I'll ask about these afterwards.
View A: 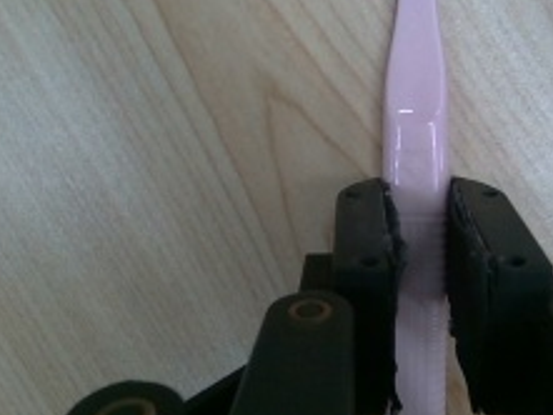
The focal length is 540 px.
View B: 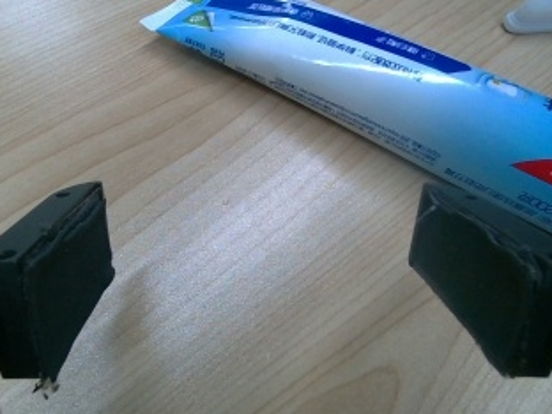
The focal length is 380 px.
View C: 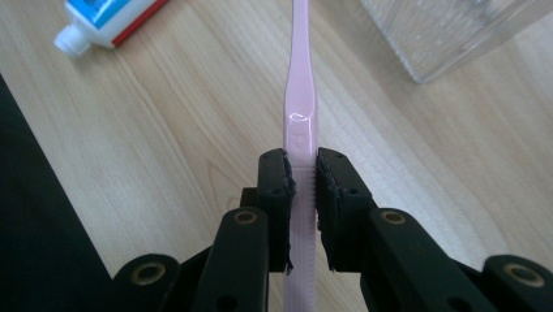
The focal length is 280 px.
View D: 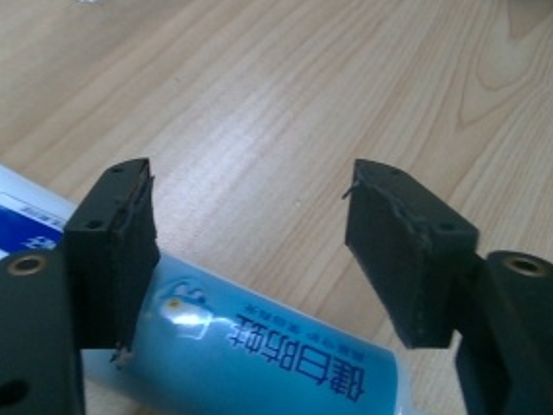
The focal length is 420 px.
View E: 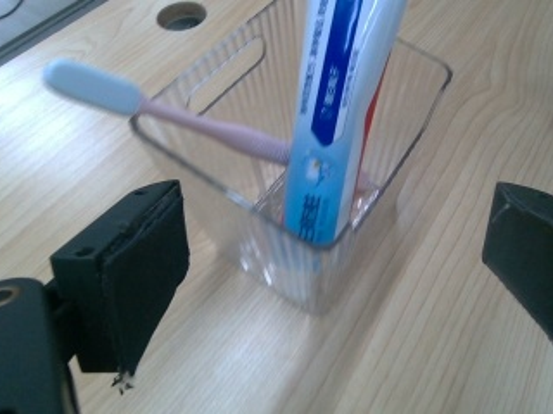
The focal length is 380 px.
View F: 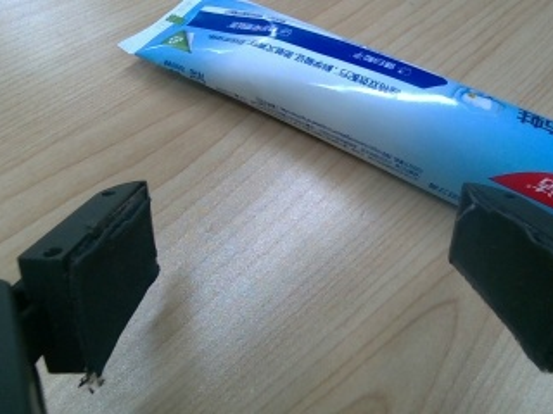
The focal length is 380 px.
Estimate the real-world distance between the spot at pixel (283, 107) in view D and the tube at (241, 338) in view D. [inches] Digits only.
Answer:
4.2
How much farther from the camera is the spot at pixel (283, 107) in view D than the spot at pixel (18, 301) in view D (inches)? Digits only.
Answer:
4.5
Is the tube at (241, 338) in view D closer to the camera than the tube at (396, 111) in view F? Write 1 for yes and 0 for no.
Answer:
1
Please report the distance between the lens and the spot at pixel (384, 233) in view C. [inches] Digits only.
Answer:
2.6
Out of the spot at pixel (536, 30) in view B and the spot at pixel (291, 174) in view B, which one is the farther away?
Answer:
spot at pixel (536, 30) in view B
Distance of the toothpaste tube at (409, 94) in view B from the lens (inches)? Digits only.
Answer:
5.2
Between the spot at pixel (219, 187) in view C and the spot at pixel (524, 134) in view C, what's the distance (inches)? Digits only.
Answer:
8.3
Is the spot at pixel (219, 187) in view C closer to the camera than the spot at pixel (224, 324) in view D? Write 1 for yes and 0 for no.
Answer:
0
